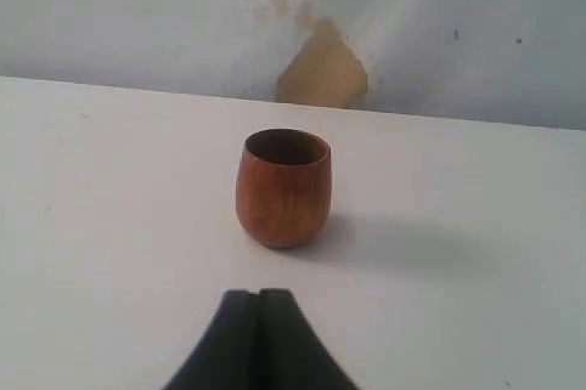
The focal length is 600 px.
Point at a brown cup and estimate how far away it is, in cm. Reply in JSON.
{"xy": [282, 185], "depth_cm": 42.2}
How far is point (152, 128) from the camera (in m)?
0.655
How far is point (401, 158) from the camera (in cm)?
62.2
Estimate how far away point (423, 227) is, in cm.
50.2
